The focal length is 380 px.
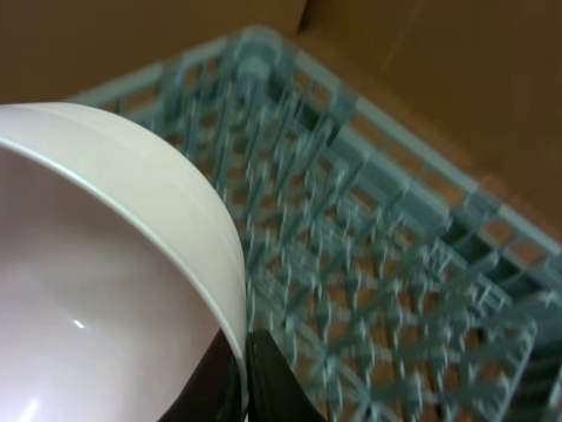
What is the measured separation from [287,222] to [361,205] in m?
0.100

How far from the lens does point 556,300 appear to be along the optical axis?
41.2 cm

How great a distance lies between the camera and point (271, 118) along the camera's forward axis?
0.517m

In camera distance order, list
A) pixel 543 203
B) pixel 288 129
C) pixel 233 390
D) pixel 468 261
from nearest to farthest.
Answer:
pixel 233 390
pixel 468 261
pixel 288 129
pixel 543 203

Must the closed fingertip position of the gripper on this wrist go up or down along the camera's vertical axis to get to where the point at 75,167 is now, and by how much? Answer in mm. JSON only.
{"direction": "up", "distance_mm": 43}

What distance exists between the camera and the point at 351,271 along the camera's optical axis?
416mm

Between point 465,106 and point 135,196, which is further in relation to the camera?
point 465,106

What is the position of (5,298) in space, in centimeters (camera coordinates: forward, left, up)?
(13.1, 10.3, -3.3)

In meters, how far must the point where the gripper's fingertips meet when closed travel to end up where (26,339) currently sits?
0.097

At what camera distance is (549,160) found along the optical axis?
21.44 inches

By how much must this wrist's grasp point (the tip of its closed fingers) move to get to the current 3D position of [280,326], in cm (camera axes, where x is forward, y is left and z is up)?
(26.7, -0.9, -7.4)

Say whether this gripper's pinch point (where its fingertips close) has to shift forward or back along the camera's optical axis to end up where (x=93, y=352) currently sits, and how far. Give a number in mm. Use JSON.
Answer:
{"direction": "forward", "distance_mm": 51}

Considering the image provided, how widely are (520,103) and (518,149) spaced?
0.065m

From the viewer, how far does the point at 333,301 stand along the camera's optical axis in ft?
1.283

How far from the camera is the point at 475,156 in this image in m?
0.614

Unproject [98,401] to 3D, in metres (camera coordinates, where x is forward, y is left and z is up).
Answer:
(0.138, 0.069, -0.072)

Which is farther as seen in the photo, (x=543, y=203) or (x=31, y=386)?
(x=543, y=203)

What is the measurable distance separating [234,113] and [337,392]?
1.125 feet

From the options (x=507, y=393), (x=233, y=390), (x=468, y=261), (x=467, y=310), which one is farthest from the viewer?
(x=468, y=261)

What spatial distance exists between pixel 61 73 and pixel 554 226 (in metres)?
0.688

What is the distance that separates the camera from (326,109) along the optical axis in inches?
18.84

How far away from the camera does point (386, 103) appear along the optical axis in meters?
0.649

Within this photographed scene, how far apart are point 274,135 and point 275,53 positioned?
0.103 metres

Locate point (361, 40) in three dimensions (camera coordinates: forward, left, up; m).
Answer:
(0.661, -0.135, 0.291)

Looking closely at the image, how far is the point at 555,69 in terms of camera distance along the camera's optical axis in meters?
0.494

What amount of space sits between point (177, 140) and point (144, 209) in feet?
1.300
